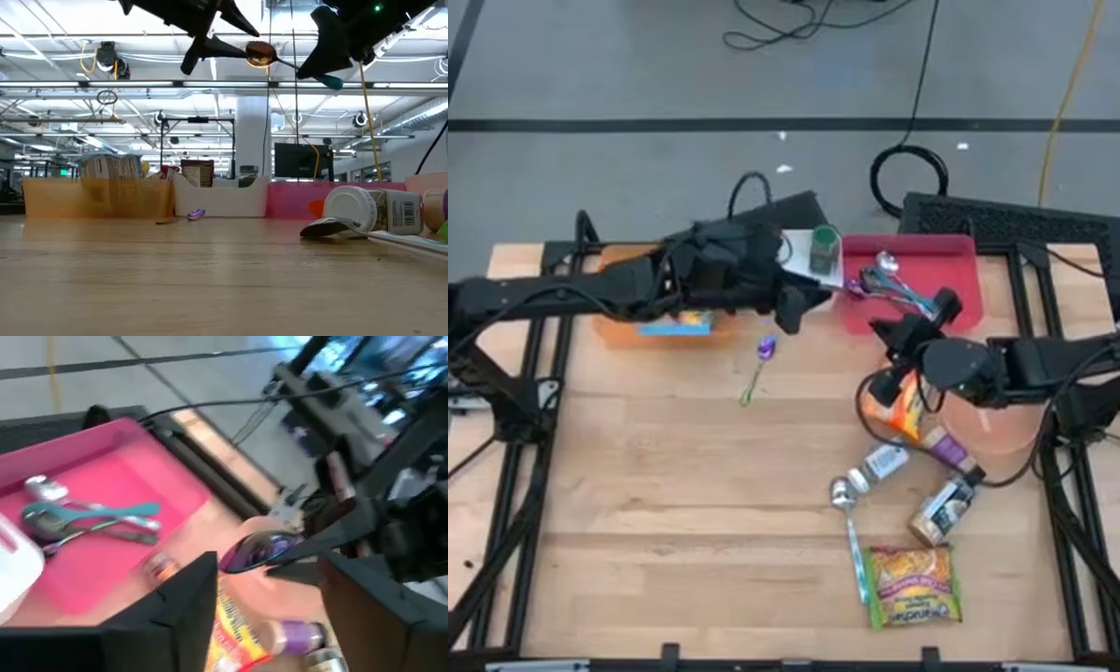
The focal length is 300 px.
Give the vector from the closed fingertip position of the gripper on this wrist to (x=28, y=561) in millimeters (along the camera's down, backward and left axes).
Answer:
(31, -167, 190)

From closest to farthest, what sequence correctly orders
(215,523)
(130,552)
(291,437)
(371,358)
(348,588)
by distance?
(348,588), (130,552), (215,523), (371,358), (291,437)

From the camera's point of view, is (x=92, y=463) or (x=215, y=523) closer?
(x=92, y=463)

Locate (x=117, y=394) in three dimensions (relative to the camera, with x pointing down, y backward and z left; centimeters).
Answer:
(-72.8, -203.8, 70.8)

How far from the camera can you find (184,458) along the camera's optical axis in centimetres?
58.2

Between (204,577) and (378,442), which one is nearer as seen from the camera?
(204,577)

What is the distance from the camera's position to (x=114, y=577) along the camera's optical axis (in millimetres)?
380

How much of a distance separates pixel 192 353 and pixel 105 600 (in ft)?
10.636

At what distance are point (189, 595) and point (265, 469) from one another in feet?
8.054

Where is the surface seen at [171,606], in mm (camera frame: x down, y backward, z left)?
(22, -66, 11)

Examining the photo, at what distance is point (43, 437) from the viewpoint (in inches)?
31.60

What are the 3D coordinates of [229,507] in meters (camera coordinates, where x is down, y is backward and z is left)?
(0.006, -0.584, -0.010)

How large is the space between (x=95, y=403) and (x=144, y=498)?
164.4 centimetres

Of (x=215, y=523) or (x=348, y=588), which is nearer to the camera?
(x=348, y=588)

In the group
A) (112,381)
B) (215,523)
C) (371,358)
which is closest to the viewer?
(215,523)

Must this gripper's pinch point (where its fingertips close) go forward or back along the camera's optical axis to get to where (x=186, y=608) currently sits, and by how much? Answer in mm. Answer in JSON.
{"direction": "back", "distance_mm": 42}

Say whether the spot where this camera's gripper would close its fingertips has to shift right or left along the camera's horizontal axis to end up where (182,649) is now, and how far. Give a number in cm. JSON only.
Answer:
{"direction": "left", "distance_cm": 2.4}

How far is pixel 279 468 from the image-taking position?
8.618ft

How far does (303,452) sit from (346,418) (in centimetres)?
226.9

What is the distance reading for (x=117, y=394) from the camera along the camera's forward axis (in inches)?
80.49

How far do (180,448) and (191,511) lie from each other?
0.527ft

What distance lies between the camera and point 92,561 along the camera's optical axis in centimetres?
37.9

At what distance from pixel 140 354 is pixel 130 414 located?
178.0cm

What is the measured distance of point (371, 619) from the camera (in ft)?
0.228

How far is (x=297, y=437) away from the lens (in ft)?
10.347

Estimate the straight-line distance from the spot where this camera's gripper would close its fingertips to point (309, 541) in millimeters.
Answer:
108

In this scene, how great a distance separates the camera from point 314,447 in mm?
3067
